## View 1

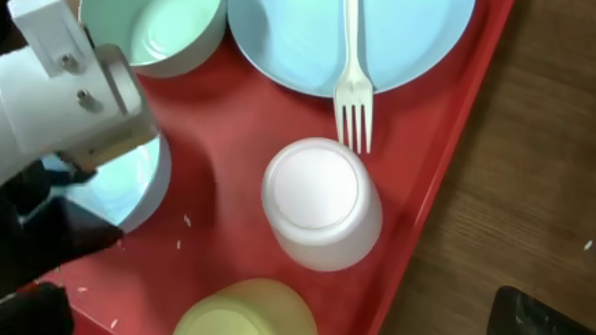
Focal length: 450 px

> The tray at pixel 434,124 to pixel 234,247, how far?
16 cm.
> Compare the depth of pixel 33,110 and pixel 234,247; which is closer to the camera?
Pixel 33,110.
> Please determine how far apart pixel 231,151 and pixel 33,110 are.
17 cm.
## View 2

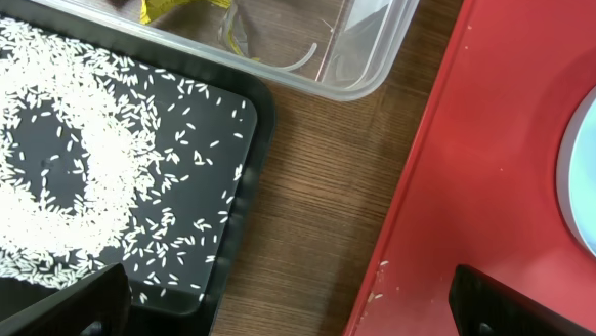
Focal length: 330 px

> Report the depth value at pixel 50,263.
22 cm.
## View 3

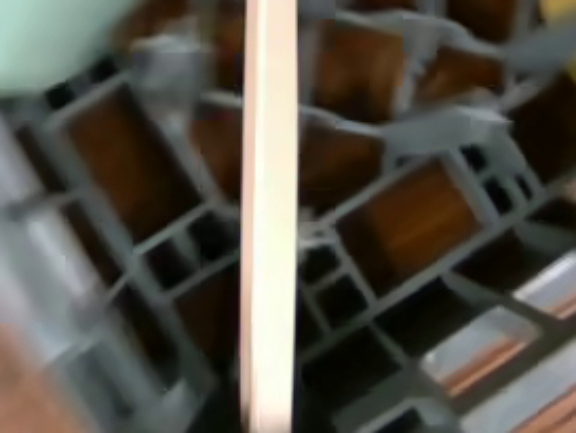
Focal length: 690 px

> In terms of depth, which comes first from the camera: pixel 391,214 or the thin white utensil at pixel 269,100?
The thin white utensil at pixel 269,100.
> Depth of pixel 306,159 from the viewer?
25 cm.
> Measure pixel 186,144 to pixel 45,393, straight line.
11 cm.
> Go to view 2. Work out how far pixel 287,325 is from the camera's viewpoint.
25 cm.
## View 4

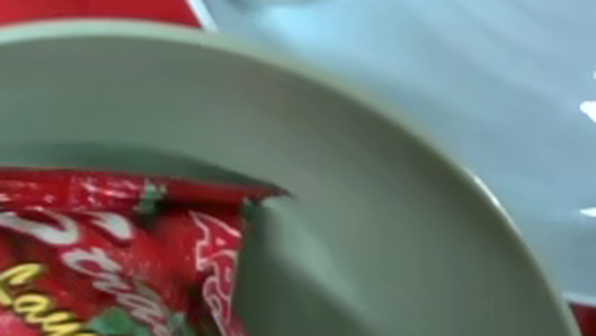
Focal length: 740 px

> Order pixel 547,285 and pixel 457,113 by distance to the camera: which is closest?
Pixel 547,285.
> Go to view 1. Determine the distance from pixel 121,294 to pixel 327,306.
15 cm.
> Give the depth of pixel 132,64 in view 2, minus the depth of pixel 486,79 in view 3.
-4 cm.
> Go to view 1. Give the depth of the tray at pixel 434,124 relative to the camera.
32 cm.
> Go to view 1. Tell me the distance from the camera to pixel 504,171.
30 cm.
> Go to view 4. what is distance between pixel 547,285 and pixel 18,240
6 cm.
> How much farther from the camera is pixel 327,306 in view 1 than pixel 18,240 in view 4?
22 cm.
